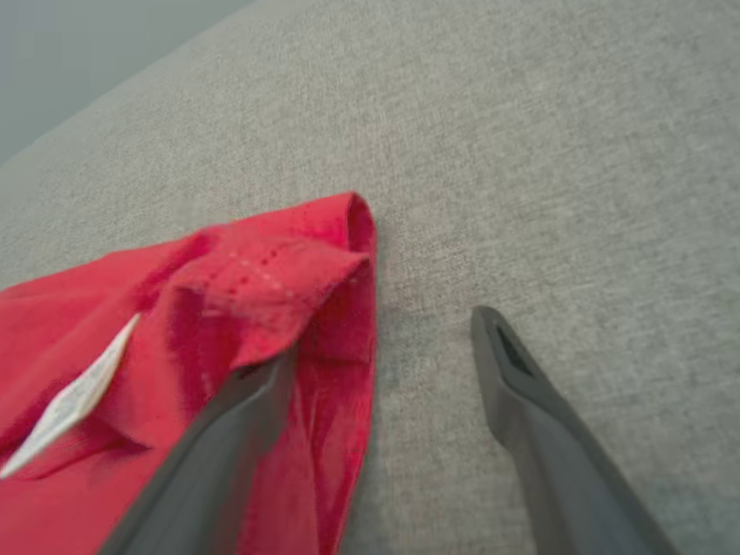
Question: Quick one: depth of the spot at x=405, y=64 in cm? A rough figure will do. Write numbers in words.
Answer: sixteen centimetres

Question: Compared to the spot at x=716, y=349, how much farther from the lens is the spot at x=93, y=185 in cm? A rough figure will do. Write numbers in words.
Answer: fourteen centimetres

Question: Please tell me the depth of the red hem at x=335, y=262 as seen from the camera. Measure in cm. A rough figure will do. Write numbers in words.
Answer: ten centimetres

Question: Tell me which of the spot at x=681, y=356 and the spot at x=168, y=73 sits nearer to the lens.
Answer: the spot at x=681, y=356

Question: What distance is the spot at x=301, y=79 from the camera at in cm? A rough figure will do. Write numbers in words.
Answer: eighteen centimetres

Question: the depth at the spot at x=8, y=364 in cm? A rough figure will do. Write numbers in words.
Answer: fourteen centimetres

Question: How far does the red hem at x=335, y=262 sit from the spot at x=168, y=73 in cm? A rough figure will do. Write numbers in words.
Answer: twenty-three centimetres

